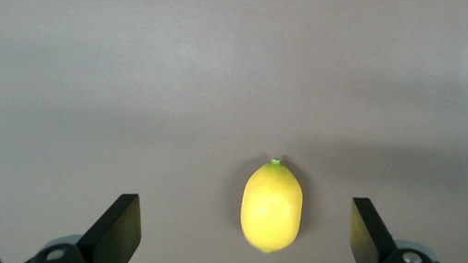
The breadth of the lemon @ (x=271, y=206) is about 6.3 centimetres.
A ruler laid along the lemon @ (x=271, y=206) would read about 9.2 centimetres.
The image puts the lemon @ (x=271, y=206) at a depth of 34.8 centimetres.
